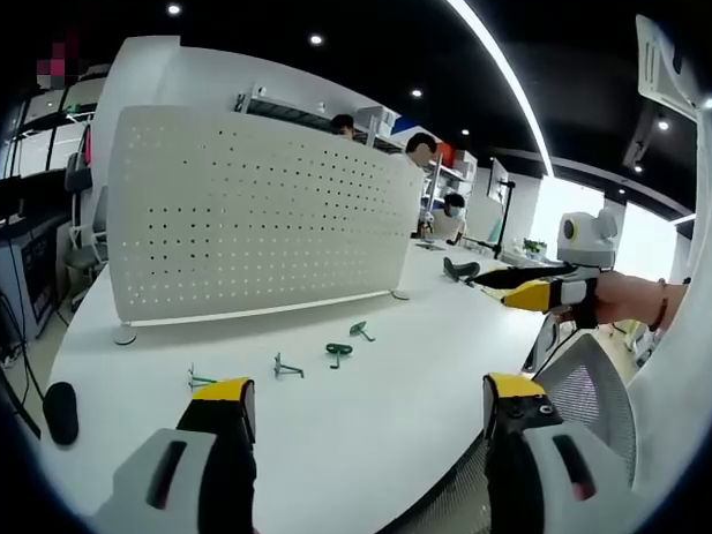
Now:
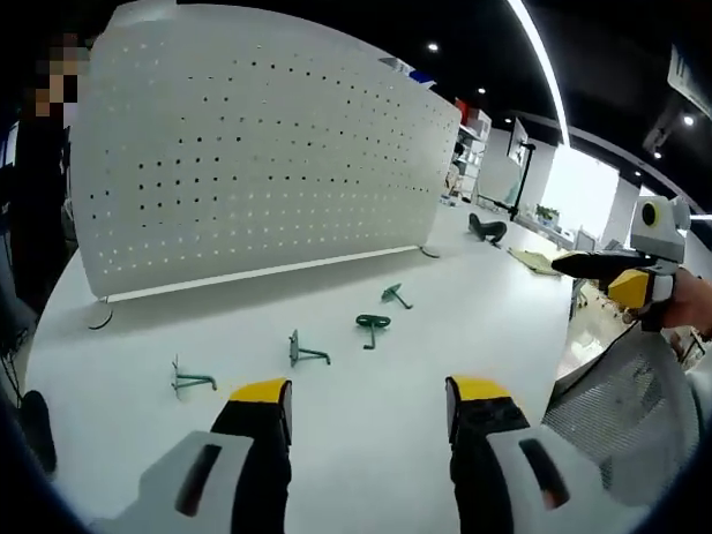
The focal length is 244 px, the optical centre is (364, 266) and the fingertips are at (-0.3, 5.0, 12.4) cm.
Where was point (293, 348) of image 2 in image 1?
[277, 365]
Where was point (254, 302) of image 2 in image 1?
[246, 334]
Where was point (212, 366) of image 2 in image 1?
[217, 374]
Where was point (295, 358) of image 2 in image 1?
[278, 371]
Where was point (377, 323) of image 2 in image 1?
[342, 350]
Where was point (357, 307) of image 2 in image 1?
[328, 339]
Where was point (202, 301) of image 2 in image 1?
[206, 331]
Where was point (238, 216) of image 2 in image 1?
[233, 268]
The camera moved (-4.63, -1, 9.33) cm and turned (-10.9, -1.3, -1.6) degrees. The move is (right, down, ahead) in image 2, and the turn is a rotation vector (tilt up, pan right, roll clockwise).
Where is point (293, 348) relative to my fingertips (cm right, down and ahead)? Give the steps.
Same point in image 1: (277, 365)
Lens distortion: too large to triangulate
Depth by eye ≈ 23.7 cm
Right of the camera ≈ -7.4 cm
Down from the camera ≈ 8.5 cm
From the fingertips = (right, down, depth) - fingertips = (-7.4, 8.5, 23.7) - (-0.3, 5.0, 12.4) = (-7.1, 3.5, 11.3) cm
Between the fingers? no
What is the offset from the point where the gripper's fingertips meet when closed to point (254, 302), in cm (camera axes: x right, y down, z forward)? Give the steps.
Same point in image 1: (246, 334)
Lens distortion: too large to triangulate
Depth by eye ≈ 30.3 cm
Right of the camera ≈ -14.8 cm
Down from the camera ≈ 4.9 cm
From the fingertips = (right, down, depth) - fingertips = (-14.8, 4.9, 30.3) - (-0.3, 5.0, 12.4) = (-14.5, -0.1, 17.9) cm
Between the fingers? no
